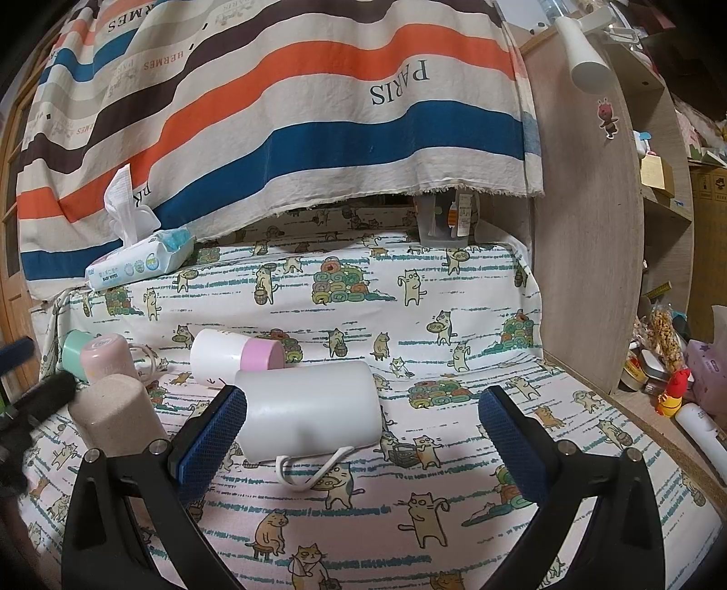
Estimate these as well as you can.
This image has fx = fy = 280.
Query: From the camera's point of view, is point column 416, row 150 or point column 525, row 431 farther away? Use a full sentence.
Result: Out of point column 525, row 431 and point column 416, row 150, the one further from the camera is point column 416, row 150.
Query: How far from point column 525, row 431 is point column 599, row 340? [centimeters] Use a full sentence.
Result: Going straight from point column 599, row 340 to point column 525, row 431 covers 31.0 cm.
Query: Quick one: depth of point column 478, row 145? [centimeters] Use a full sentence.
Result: From the lens, point column 478, row 145 is about 28.4 cm away.
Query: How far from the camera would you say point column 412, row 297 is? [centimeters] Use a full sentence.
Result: Looking through the camera, point column 412, row 297 is about 38.5 cm away.
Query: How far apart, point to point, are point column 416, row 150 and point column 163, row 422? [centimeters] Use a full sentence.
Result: Point column 416, row 150 and point column 163, row 422 are 45.3 cm apart.
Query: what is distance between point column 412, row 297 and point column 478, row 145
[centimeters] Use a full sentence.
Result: Point column 478, row 145 lies at a distance from point column 412, row 297 of about 22.5 cm.
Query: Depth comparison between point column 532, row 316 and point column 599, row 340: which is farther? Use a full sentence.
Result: Depth comparison of point column 532, row 316 and point column 599, row 340: the farther is point column 532, row 316.
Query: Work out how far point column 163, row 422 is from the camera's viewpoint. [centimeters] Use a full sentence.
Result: Looking through the camera, point column 163, row 422 is about 24.6 cm away.
